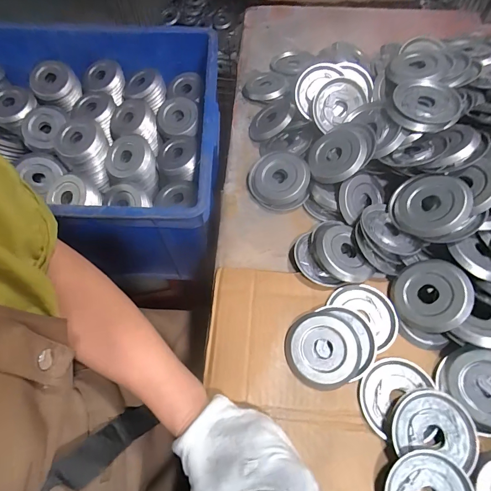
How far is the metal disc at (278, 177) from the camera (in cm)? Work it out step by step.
Opposite edges: (247, 181), (310, 181)
Actual size ≈ 9.4 cm
Size in pixels = 310 - 247 = 63 px
Focal length ≈ 320 px
Distance from the camera = focal length · actual size / size in pixels = 320 · 9.4 / 63 = 47.7 cm
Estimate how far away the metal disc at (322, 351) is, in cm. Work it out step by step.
Opposite edges: (322, 313), (322, 390)
Actual size ≈ 9.0 cm
Size in pixels = 390 - 313 = 77 px
Distance from the camera = focal length · actual size / size in pixels = 320 · 9.0 / 77 = 37.4 cm
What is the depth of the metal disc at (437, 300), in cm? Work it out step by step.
Opposite edges: (389, 296), (475, 296)
Actual size ≈ 10.1 cm
Size in pixels = 475 - 389 = 86 px
Distance from the camera = focal length · actual size / size in pixels = 320 · 10.1 / 86 = 37.6 cm
